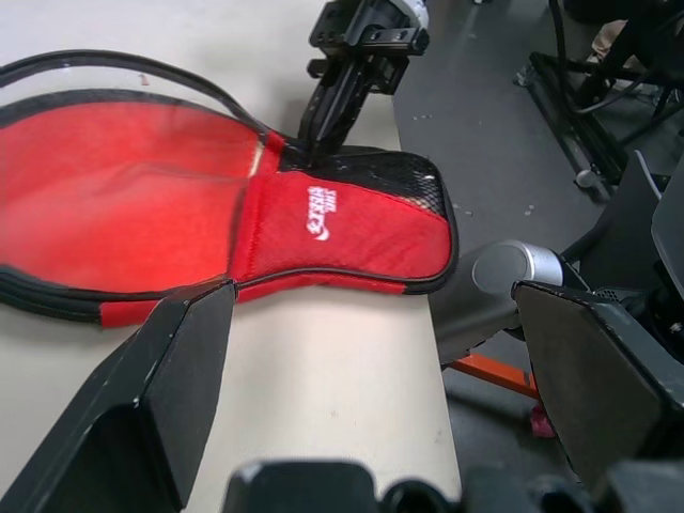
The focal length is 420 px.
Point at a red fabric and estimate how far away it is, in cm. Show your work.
Location: (376, 234)
Opposite edges: (241, 227), (448, 224)
Size in pixels = sqrt((448 - 241)^2 + (227 - 224)^2) = 207 px
Actual size ≈ 12.2 cm
Distance from the camera = focal length * actual size / size in pixels = 420 * 12.2 / 207 = 24.8 cm
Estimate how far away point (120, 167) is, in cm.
23.8
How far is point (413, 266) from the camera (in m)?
0.240
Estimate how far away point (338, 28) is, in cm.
25.7
